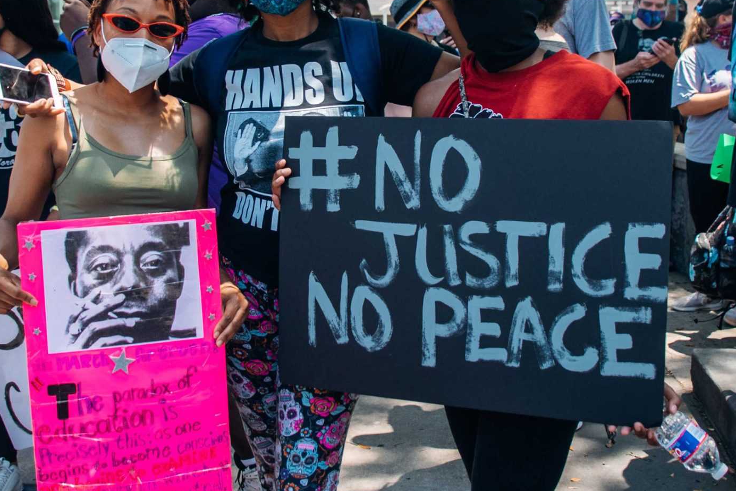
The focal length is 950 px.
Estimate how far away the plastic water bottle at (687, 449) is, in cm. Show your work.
Edge pixels: (663, 419), (725, 474)
True span parallel to the image plane ~ 18.9 cm
Span in pixels = sqrt((725 - 663)**2 + (474 - 419)**2) = 83 px
Depth = focal length * true span / span in pixels = 950 * 18.9 / 83 = 216.3 cm
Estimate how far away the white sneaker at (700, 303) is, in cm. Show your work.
Edge pixels: (670, 304), (723, 303)
True span parallel to the image plane ~ 35.9 cm
Span in pixels = sqrt((723 - 670)**2 + (304 - 303)**2) = 53 px
Depth = focal length * true span / span in pixels = 950 * 35.9 / 53 = 643.5 cm
